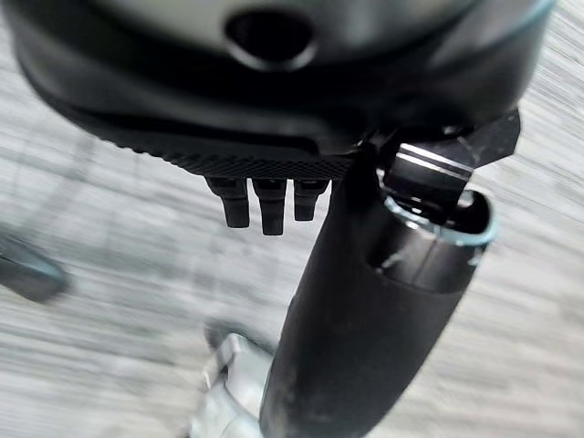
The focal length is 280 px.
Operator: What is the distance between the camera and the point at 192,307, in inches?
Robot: 23.3 in
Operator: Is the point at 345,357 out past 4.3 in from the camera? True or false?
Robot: false
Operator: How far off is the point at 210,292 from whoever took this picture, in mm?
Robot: 594 mm
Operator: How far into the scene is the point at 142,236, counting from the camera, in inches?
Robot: 21.9 in
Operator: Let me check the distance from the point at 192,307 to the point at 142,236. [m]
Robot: 0.177 m
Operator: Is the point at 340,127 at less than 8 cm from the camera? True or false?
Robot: true
